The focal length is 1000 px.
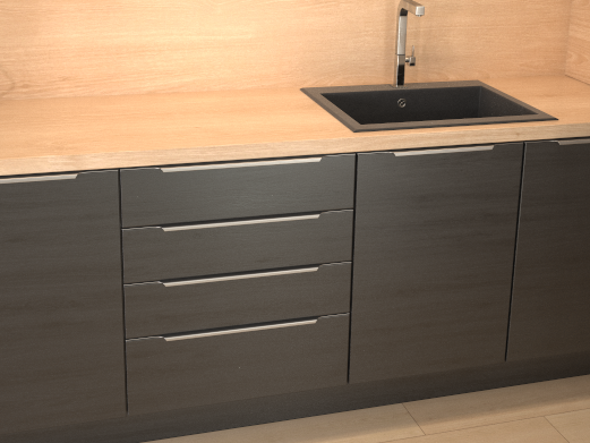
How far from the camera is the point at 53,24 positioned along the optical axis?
2.89m

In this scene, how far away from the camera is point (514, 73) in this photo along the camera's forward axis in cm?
337

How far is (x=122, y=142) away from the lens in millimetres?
2549

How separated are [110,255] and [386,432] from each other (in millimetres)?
943

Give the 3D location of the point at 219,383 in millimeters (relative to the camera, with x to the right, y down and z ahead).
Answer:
(-205, 437, 2774)

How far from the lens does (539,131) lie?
110 inches

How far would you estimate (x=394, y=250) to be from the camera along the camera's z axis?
110 inches

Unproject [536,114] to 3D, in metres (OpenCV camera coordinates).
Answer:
(0.70, -0.31, 2.87)

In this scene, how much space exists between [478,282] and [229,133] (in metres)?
0.85

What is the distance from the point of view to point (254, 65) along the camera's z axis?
10.2 feet

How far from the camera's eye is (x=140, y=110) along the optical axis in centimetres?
285

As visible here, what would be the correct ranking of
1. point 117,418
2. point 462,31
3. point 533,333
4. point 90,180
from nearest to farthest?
point 90,180, point 117,418, point 533,333, point 462,31

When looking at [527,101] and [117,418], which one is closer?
[117,418]

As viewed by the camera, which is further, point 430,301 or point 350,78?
point 350,78

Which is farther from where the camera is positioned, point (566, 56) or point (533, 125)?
point (566, 56)

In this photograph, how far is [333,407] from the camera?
297 centimetres

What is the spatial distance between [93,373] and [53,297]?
241 millimetres

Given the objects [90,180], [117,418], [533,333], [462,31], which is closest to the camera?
[90,180]

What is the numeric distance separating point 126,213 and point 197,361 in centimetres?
47

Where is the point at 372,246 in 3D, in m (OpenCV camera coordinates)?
(0.21, 0.07, 2.76)

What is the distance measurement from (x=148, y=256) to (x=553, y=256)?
119cm

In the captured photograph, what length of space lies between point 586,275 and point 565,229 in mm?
180

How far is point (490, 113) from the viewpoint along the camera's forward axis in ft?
10.4
